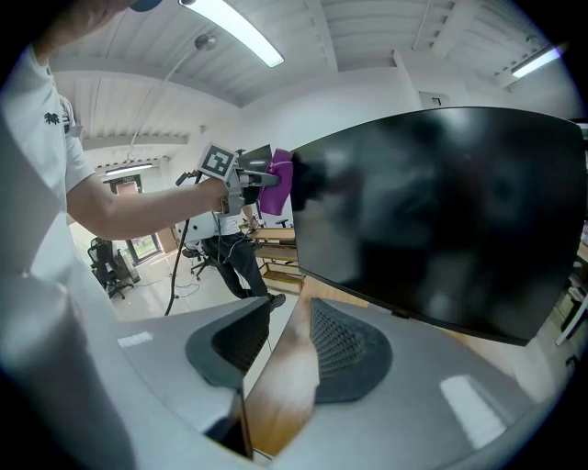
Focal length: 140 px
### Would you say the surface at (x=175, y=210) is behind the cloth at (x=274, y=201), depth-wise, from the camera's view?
No

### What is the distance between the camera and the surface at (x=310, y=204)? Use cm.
29.9 cm

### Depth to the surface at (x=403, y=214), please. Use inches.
6.5 in

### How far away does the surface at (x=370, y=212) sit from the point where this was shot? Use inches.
8.0 in

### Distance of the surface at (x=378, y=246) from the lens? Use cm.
20.9 cm

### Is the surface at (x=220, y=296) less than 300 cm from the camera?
Yes

